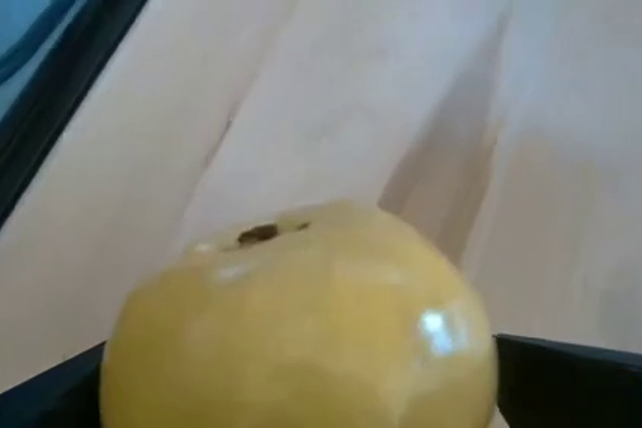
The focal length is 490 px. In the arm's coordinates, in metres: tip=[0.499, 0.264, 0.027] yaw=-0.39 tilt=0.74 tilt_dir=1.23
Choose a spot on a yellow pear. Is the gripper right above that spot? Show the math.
Yellow pear: pixel (294, 369)
Spot straight below the gripper: (312, 356)
Offset right in the picture ≈ -0.004 m
Offset up in the picture ≈ -0.010 m
Picture right, in the arm's axes = (cos(yaw), sin(yaw)) = (cos(-0.39), sin(-0.39)) = (0.925, -0.380)
Picture up, in the arm's axes = (-sin(yaw), cos(yaw)) = (0.380, 0.925)
Move = offset right × picture right + offset up × picture up = -0.004 × (0.925, -0.380) + (-0.010) × (0.380, 0.925) = (-0.007, -0.008) m
Target = tip + move = (0.499, 0.264) + (-0.007, -0.008) = (0.492, 0.256) m
Distance to move = √((-0.007)² + (-0.008)²) = 0.011 m
Lined up (within 0.02 m)? 0.011 < 0.02, so yes
